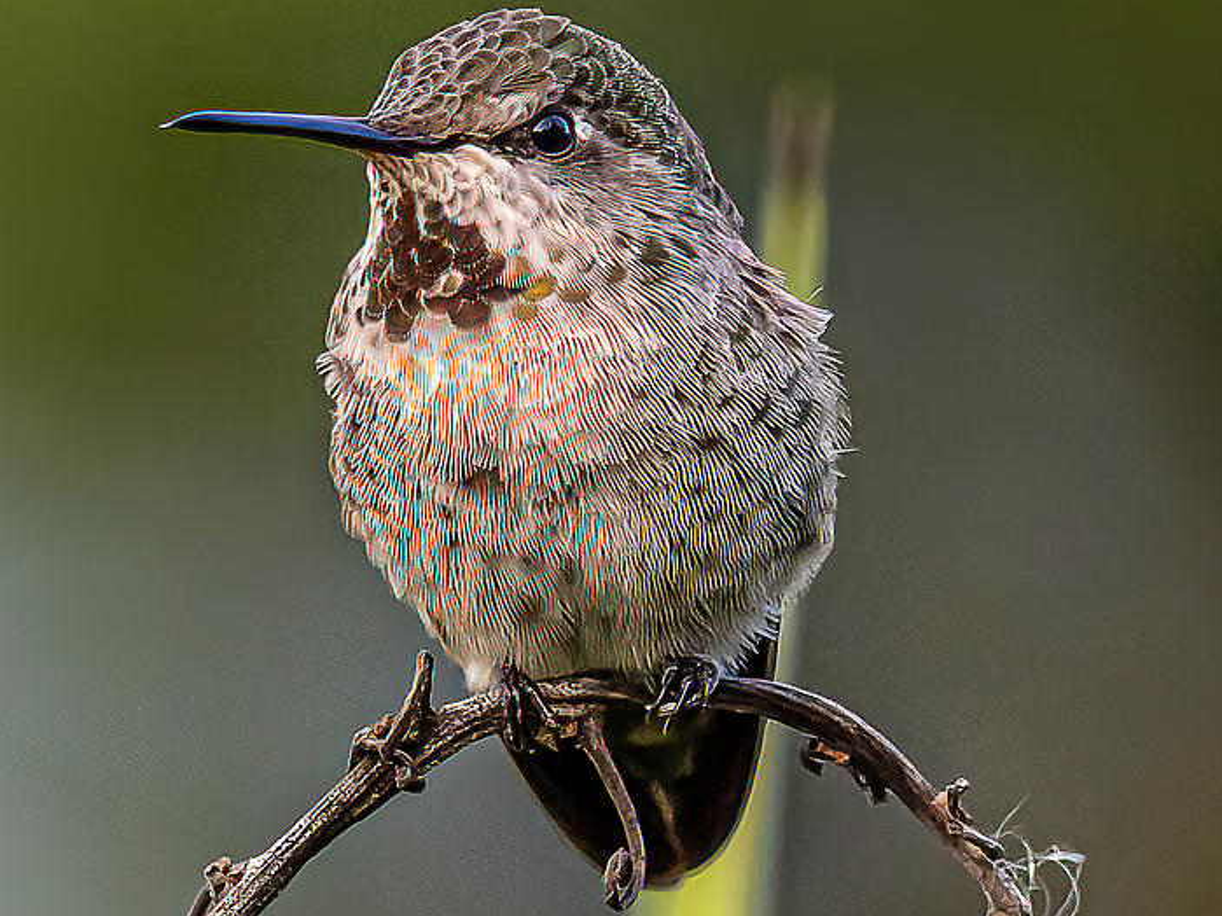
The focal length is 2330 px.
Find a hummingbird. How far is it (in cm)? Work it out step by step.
Location: (574, 415)
Edge pixels: (469, 23), (693, 862)
Span in pixels = sqrt((693 - 469)**2 + (862 - 23)**2) = 868 px
Actual span ~ 5.9 cm
Distance = focal length * actual span / span in pixels = 2330 * 5.9 / 868 = 15.8 cm
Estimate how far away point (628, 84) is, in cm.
16.1
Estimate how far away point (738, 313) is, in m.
0.162
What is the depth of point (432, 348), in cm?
15.6
